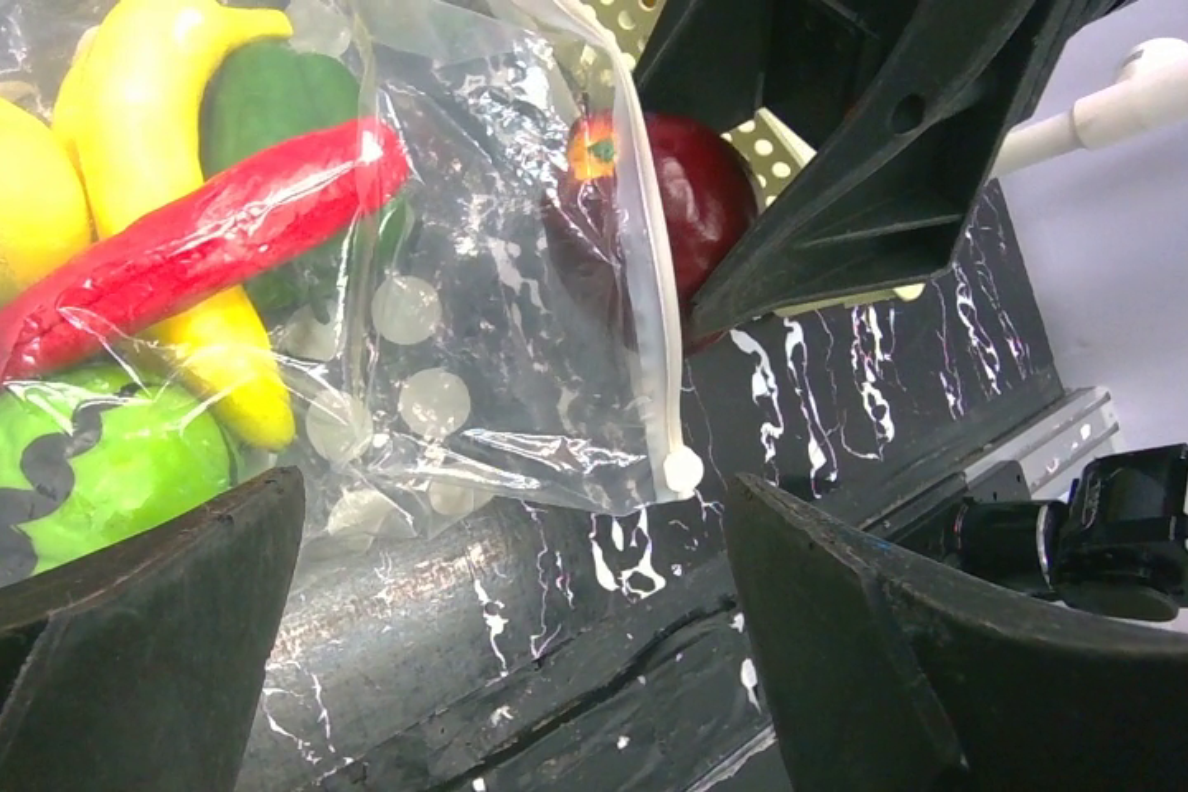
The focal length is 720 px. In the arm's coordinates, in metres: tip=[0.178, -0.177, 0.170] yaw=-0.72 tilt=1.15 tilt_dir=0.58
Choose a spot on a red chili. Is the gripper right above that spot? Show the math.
Red chili: at (294, 193)
Spot straight below the gripper: (310, 515)
Error right in the picture: about -0.035 m
Error up in the picture: about 0.087 m
Picture right, in the arm's axes = (cos(yaw), sin(yaw)) = (cos(-0.72), sin(-0.72)) = (0.752, -0.659)
Picture up, in the arm's axes = (-sin(yaw), cos(yaw)) = (0.659, 0.752)
Move = error right * picture right + error up * picture up = -0.035 * (0.752, -0.659) + 0.087 * (0.659, 0.752) = (0.031, 0.088) m
Target = tip + move = (0.178, -0.177) + (0.031, 0.088) = (0.209, -0.089) m
Length of the move = sqrt(0.031^2 + 0.088^2) = 0.093 m
Lined up (within 0.02 m)? 0.093 >= 0.02, so no
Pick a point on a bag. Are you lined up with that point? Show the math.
Bag: at (230, 230)
Spot straight below the gripper: (310, 515)
Error right in the picture: about -0.051 m
Error up in the picture: about 0.074 m
Picture right, in the arm's axes = (cos(yaw), sin(yaw)) = (cos(-0.72), sin(-0.72)) = (0.752, -0.659)
Picture up, in the arm's axes = (-sin(yaw), cos(yaw)) = (0.659, 0.752)
Move = error right * picture right + error up * picture up = -0.051 * (0.752, -0.659) + 0.074 * (0.659, 0.752) = (0.010, 0.089) m
Target = tip + move = (0.178, -0.177) + (0.010, 0.089) = (0.188, -0.088) m
Length of the move = sqrt(0.010^2 + 0.089^2) = 0.090 m
Lined up (within 0.02 m)? 0.090 >= 0.02, so no
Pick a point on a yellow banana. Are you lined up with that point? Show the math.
Yellow banana: at (157, 48)
Spot straight below the gripper: (310, 515)
Error right in the picture: about -0.074 m
Error up in the picture: about 0.137 m
Picture right, in the arm's axes = (cos(yaw), sin(yaw)) = (cos(-0.72), sin(-0.72)) = (0.752, -0.659)
Picture up, in the arm's axes = (-sin(yaw), cos(yaw)) = (0.659, 0.752)
Move = error right * picture right + error up * picture up = -0.074 * (0.752, -0.659) + 0.137 * (0.659, 0.752) = (0.035, 0.152) m
Target = tip + move = (0.178, -0.177) + (0.035, 0.152) = (0.213, -0.025) m
Length of the move = sqrt(0.035^2 + 0.152^2) = 0.156 m
Lined up (within 0.02 m)? 0.156 >= 0.02, so no
